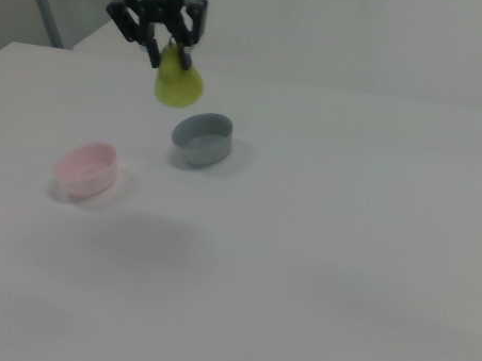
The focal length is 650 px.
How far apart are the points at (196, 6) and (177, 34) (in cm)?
5.6
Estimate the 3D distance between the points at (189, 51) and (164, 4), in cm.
7.7
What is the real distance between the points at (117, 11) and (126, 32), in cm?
3.2
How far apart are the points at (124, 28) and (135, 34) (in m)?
0.019
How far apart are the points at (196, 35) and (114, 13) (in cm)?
11.6
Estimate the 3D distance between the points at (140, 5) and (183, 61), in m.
0.099
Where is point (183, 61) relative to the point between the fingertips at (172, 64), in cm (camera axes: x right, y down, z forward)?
2.0, -0.3, -2.3
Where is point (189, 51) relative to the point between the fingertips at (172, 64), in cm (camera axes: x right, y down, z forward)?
2.8, -1.5, -2.9
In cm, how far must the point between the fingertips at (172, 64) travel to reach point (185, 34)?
5.9
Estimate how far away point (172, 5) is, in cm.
84.5
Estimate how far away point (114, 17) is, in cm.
87.7
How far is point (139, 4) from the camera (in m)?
0.856
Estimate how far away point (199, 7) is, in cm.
83.9
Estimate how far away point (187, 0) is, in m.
0.842
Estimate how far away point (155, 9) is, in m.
0.854
